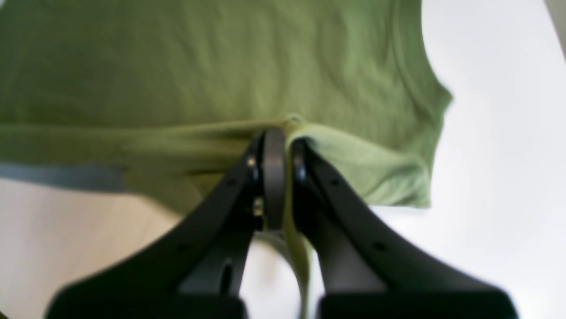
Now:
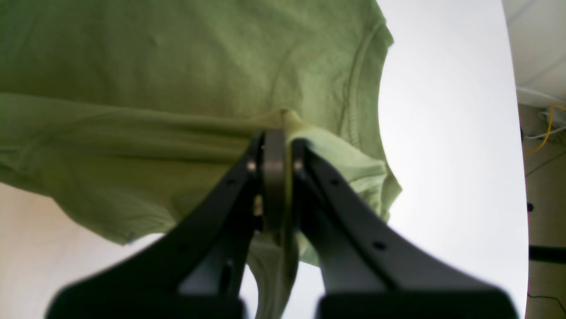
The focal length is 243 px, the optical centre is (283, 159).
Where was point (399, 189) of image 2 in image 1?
[450, 99]
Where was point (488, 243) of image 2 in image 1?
[554, 139]
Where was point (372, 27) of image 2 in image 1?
out of view
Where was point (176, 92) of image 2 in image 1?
[241, 49]
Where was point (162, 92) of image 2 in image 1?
[230, 50]
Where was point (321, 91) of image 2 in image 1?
[364, 28]
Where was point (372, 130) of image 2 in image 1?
[417, 53]
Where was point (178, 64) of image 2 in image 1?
[241, 28]
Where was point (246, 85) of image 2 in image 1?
[298, 35]
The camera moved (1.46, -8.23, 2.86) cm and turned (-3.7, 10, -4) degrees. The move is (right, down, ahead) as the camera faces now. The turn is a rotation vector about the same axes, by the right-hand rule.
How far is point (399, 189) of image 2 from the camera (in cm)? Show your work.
Same point in image 1: (450, 99)
Lens distortion: small
With the camera's turn undone = (450, 99) rotated by (3.7, -10, 4) degrees = (400, 98)
Parallax in y = 98 - 189 = -91 px
Pixels from centre = 98 - 159 = -61 px
Depth = (focal length * move down - pixels from centre * move ahead) / parallax = (243 * (-8.23) - (-61) * 2.86) / (-91) = (-1999.89 - (-174.46)) / (-91) = -1825.43 / (-91) = 20.1 cm
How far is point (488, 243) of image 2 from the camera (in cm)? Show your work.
Same point in image 1: (554, 139)
Lens distortion: small
With the camera's turn undone = (554, 139) rotated by (3.7, -10, 4) degrees = (476, 142)
Parallax in y = 142 - 243 = -101 px
Pixels from centre = 142 - 159 = -17 px
Depth = (focal length * move down - pixels from centre * move ahead) / parallax = (243 * (-8.23) - (-17) * 2.86) / (-101) = (-1999.89 - (-48.62)) / (-101) = -1951.27 / (-101) = 19.3 cm
